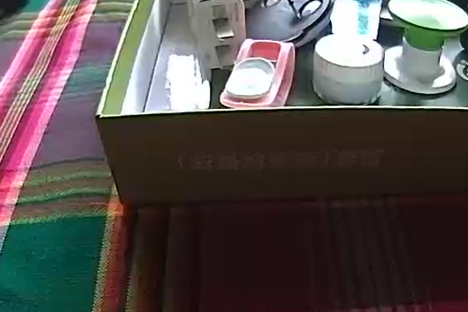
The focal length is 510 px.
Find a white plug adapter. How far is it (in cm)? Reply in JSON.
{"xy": [214, 13], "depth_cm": 18.8}
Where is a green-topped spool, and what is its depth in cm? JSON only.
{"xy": [427, 37], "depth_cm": 18.2}
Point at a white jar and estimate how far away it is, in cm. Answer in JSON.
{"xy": [347, 68], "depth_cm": 17.6}
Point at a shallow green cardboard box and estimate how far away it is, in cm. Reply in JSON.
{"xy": [402, 161], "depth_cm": 14.9}
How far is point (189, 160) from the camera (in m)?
0.146
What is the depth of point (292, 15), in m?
0.205
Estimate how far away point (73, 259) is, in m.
0.149
